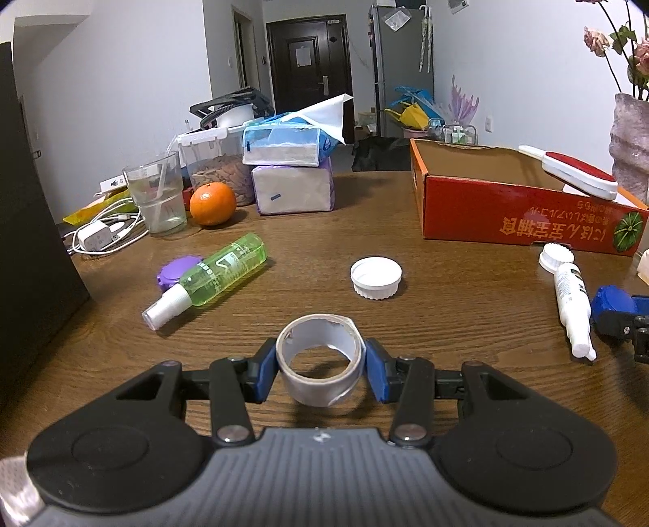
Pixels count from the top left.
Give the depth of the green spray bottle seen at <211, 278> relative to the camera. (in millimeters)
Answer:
241 millimeters
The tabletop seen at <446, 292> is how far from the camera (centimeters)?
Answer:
23.6 centimeters
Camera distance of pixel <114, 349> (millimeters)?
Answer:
206 millimeters
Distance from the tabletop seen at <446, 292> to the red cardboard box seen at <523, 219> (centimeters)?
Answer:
13.5 centimeters
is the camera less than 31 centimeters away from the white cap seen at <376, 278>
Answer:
Yes
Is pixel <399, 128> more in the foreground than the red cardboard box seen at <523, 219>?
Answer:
No
